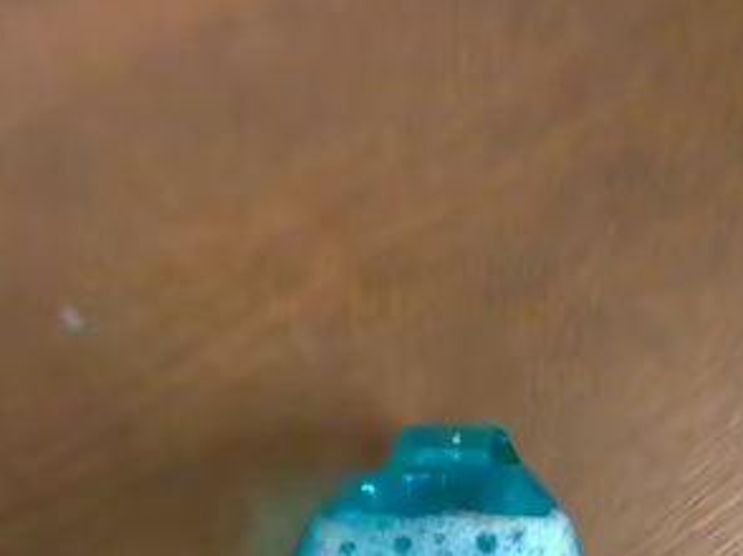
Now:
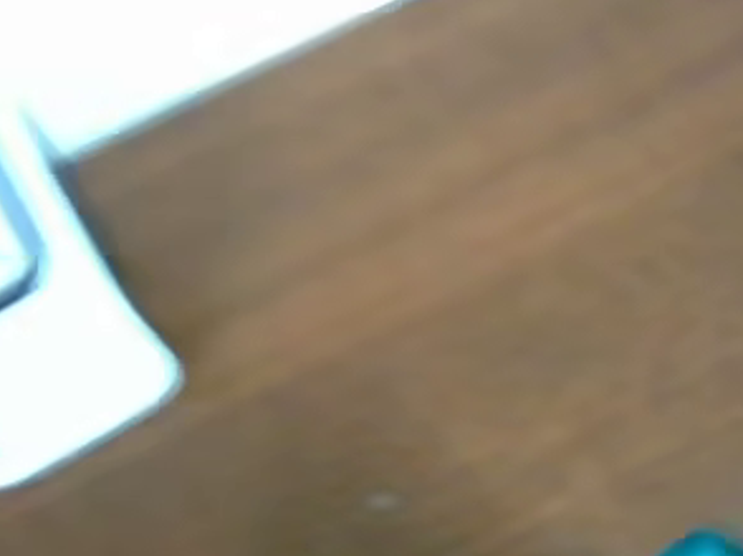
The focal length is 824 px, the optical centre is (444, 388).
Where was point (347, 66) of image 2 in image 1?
out of view
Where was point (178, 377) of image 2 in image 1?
out of view
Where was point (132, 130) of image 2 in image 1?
out of view
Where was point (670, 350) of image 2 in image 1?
[422, 101]
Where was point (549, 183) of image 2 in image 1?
out of view
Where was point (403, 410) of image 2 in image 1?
[80, 204]
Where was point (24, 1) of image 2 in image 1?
out of view
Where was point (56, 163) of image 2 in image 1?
out of view
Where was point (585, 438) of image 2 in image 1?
[321, 218]
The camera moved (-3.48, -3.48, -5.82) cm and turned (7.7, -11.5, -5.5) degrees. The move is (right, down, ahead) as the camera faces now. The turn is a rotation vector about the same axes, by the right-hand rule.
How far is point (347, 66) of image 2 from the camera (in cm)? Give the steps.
In image 1: out of view, so can't triangulate
Depth by eye ≈ 36.9 cm
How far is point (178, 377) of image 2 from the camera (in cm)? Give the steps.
In image 1: out of view, so can't triangulate
Depth by eye ≈ 32.5 cm
